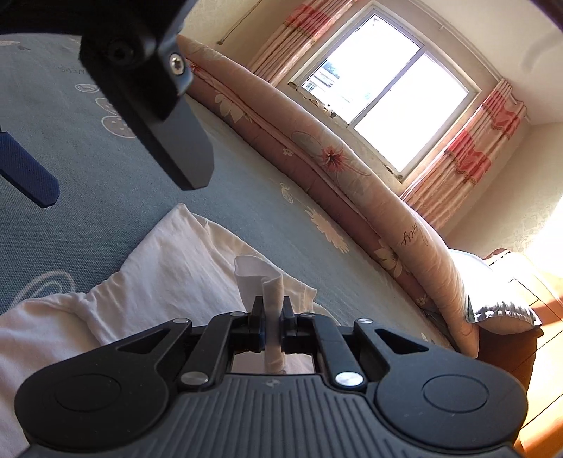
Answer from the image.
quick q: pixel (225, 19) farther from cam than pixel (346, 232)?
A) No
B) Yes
B) Yes

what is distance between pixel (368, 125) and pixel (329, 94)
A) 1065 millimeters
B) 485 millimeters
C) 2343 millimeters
B) 485 millimeters

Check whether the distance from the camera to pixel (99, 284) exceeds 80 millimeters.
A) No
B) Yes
B) Yes

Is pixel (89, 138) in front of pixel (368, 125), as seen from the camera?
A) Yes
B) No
A) Yes

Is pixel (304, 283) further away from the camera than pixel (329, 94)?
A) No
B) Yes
A) No

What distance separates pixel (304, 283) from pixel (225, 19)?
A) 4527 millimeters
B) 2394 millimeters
B) 2394 millimeters

